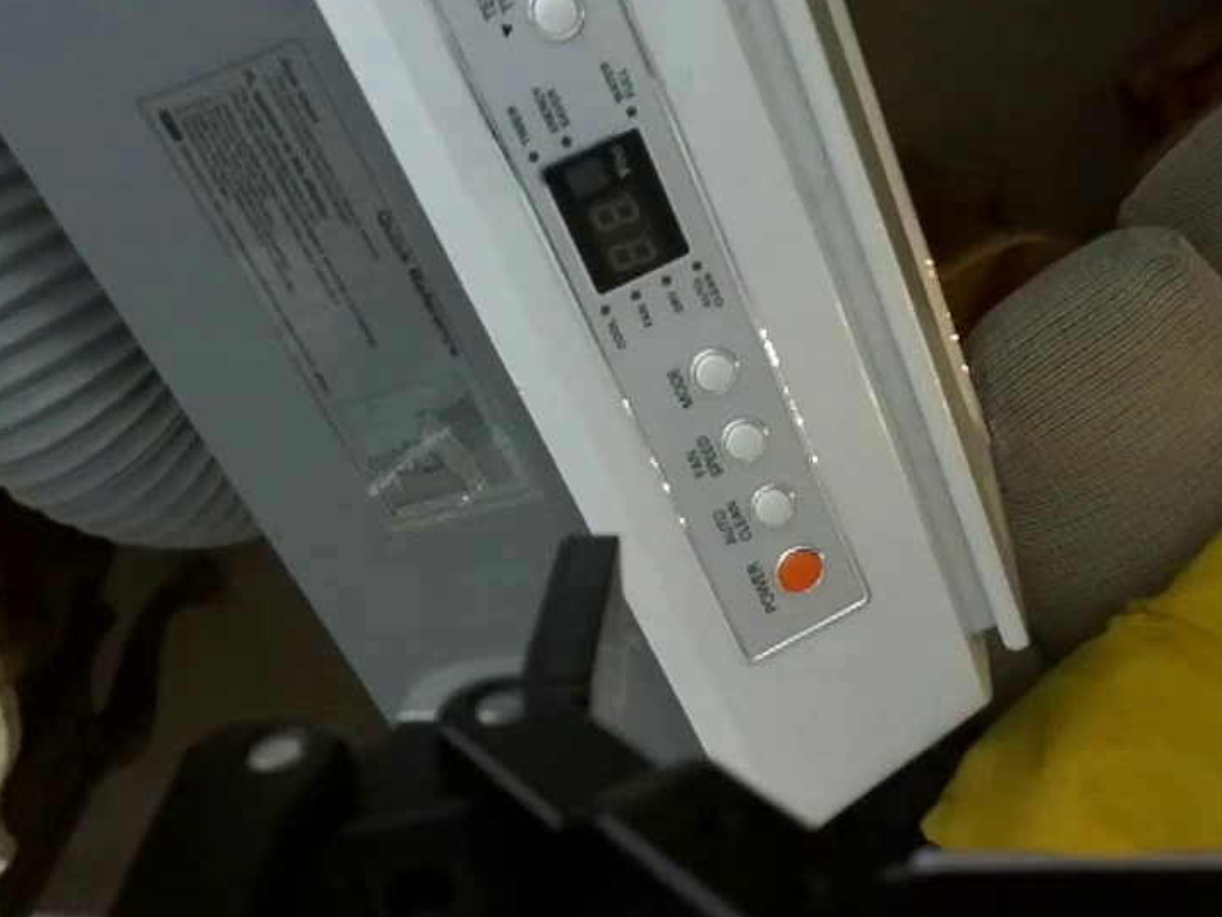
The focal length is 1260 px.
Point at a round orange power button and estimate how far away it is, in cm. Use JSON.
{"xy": [797, 569], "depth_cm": 41.1}
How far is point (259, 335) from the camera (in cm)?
39.4
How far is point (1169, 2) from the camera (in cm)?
111.7
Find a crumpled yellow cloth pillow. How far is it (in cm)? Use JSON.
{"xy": [1168, 734], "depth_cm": 76.5}
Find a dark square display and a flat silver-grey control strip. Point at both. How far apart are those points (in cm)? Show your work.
Dark square display: at (616, 209), depth ~ 35.7 cm
Flat silver-grey control strip: at (670, 323), depth ~ 37.3 cm
Offset across the image ~ 3.4 cm
Depth offset = 37.3 - 35.7 = 1.6 cm
Total distance = sqrt(offset across the image**2 + depth offset**2) = sqrt(3.4**2 + 1.6**2) = 3.8 cm
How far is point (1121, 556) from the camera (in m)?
0.82
